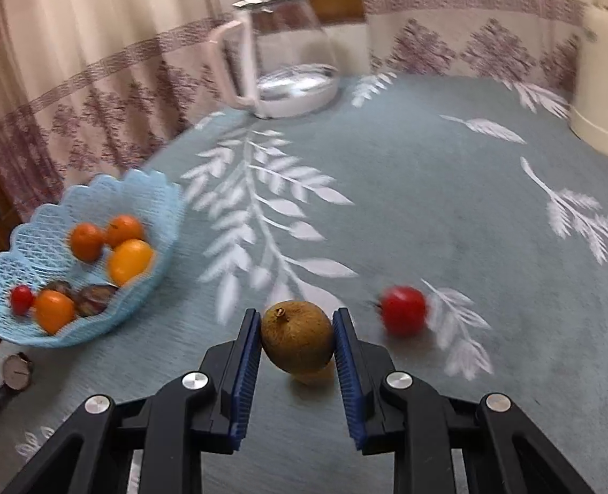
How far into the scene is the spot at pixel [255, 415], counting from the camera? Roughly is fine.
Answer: 17 cm
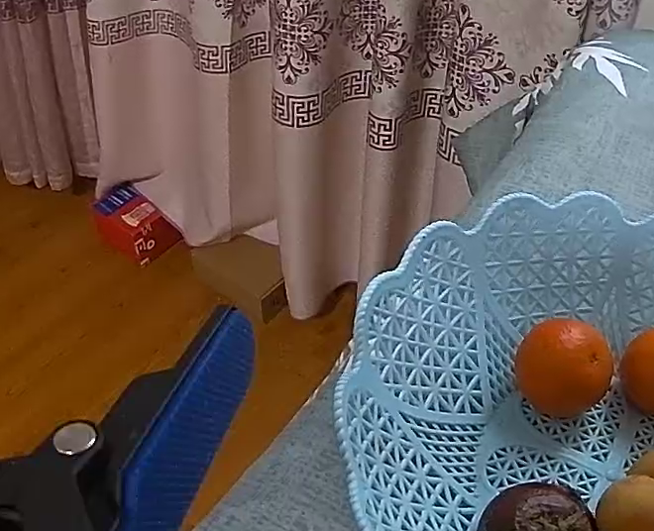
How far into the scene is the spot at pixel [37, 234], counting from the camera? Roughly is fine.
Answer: 137 cm
